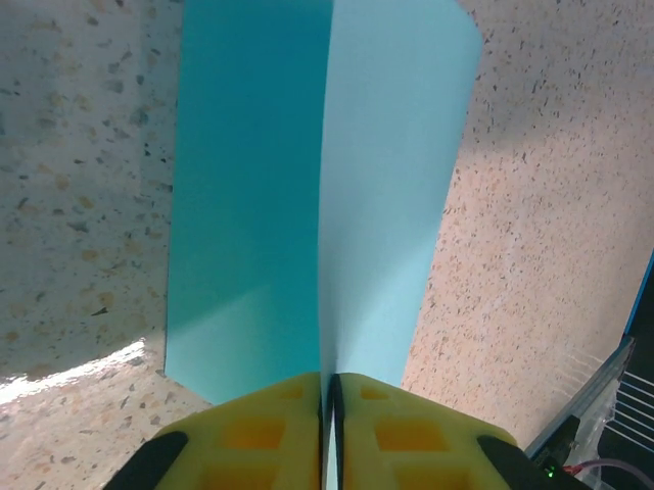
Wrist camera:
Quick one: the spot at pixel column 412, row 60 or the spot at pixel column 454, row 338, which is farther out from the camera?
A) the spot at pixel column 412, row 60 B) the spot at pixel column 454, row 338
B)
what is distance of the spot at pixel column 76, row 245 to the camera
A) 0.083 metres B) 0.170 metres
A)
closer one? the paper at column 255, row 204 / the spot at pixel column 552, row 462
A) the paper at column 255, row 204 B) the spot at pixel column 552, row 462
A)
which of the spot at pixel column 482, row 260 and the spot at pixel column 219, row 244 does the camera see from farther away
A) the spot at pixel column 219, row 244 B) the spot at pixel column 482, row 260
B)
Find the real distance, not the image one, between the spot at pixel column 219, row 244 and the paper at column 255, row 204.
0.013 metres
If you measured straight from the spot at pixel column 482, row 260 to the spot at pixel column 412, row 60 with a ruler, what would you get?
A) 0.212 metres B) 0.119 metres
B)
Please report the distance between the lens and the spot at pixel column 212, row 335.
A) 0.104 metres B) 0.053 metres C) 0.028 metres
A)
